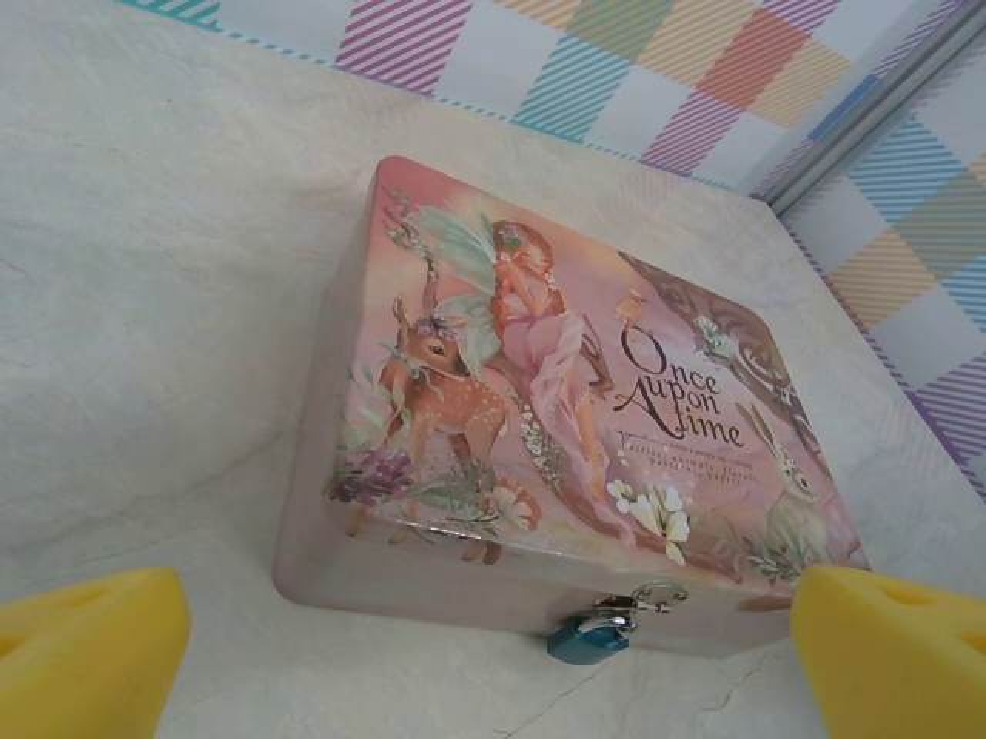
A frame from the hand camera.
The left/right displacement of the pink tin at [549, 427] relative to the tool tip is 2 cm to the right.
To be in line with the padlock at [596, 631], the fingertips should slide 4 cm to the right.
Moving straight along its axis, the tool tip reaches the level of the padlock at [596, 631] after 10 cm.
In this image, the depth of the pink tin at [549, 427] is roughly 22 cm.
